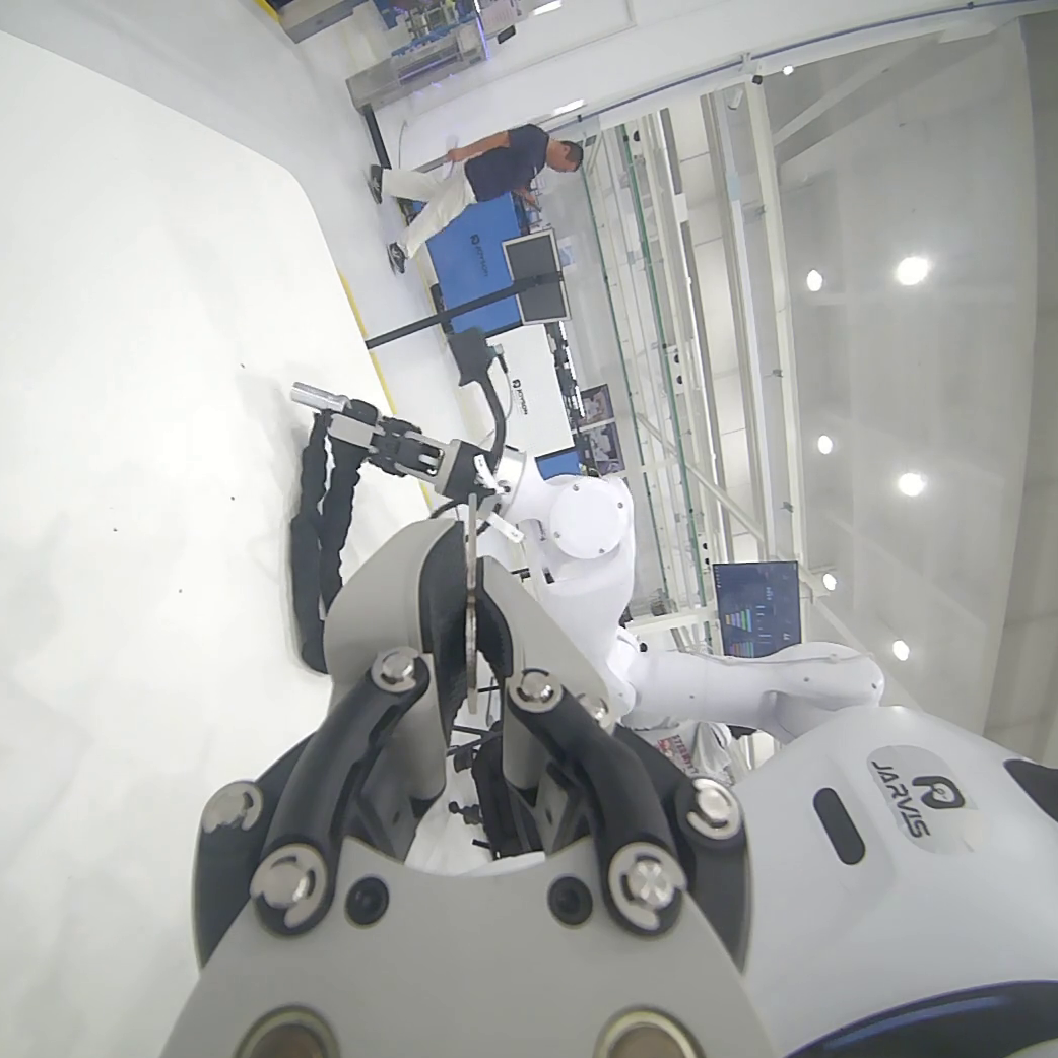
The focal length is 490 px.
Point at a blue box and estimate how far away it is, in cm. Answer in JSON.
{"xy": [464, 270], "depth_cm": 419.1}
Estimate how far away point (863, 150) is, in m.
3.330
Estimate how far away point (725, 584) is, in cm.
392.9
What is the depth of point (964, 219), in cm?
286.7
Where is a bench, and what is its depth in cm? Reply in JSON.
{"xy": [29, 303], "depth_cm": 24.2}
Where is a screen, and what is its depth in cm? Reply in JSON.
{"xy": [759, 608], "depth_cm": 386.5}
